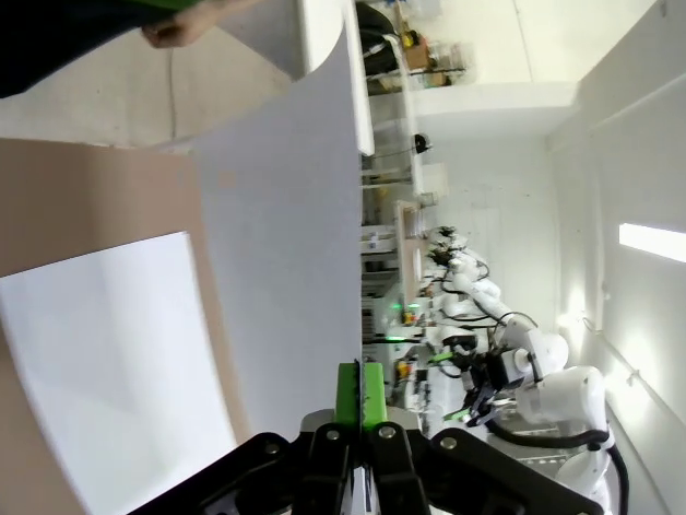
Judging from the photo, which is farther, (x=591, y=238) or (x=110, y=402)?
(x=591, y=238)

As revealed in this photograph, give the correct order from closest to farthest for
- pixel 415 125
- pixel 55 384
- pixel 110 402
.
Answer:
pixel 55 384 < pixel 110 402 < pixel 415 125

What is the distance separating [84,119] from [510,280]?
4.904 m

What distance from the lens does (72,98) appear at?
997 millimetres

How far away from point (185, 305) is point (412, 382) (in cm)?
236.2

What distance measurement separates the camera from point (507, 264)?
15.749 ft

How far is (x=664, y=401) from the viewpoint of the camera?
6.714 feet

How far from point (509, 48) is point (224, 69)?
320.3 cm

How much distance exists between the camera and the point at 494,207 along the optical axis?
4709 mm

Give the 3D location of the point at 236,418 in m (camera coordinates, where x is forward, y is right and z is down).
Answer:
(0.430, -0.126, 0.190)

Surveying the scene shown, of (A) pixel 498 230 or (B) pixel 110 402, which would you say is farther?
(A) pixel 498 230

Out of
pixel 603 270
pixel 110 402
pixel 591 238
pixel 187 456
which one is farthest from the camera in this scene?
pixel 591 238

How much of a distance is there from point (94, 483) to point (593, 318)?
4363 mm

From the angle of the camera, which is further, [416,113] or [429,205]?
[429,205]

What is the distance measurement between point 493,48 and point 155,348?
4.438 metres

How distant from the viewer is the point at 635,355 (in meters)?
2.601

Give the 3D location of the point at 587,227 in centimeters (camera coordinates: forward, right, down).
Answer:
(358.0, 254.7, -31.5)

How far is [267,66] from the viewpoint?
2389 millimetres

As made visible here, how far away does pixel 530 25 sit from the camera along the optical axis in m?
3.425

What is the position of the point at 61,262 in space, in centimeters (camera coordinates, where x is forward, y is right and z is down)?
(23.1, -19.9, 0.3)

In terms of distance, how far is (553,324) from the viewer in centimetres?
474.4

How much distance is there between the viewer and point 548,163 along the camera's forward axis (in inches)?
174.06

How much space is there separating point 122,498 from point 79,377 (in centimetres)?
11.2
